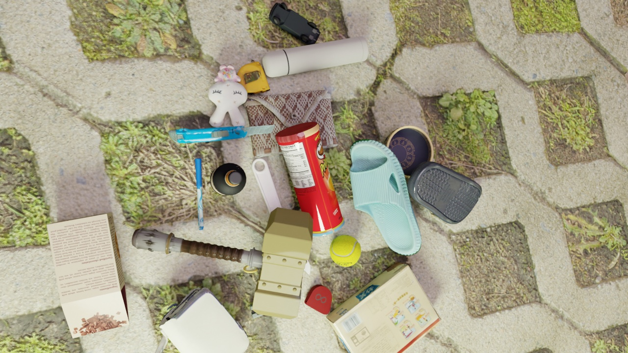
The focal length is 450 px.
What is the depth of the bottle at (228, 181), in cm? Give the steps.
Edge pixels: (210, 179), (246, 179)
Physical size: about 6.5 cm
Size in the image = 246 - 210 = 36 px
Distance = focal length * physical size / size in the image = 450 * 6.5 / 36 = 81.2 cm
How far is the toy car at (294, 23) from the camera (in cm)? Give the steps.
Edge pixels: (271, 8), (317, 39)
Physical size: about 11.6 cm
Size in the image = sqrt((317 - 271)^2 + (39 - 8)^2) = 55 px
Distance = focal length * physical size / size in the image = 450 * 11.6 / 55 = 94.9 cm
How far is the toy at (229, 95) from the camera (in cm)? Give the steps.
Edge pixels: (230, 64), (233, 126)
Physical size: about 12.1 cm
Size in the image = sqrt((233 - 230)^2 + (126 - 64)^2) = 62 px
Distance = focal length * physical size / size in the image = 450 * 12.1 / 62 = 87.8 cm
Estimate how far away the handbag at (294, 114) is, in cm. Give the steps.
Edge pixels: (249, 124), (332, 113)
Physical size: about 17.4 cm
Size in the image = sqrt((332 - 249)^2 + (124 - 113)^2) = 84 px
Distance = focal length * physical size / size in the image = 450 * 17.4 / 84 = 93.2 cm
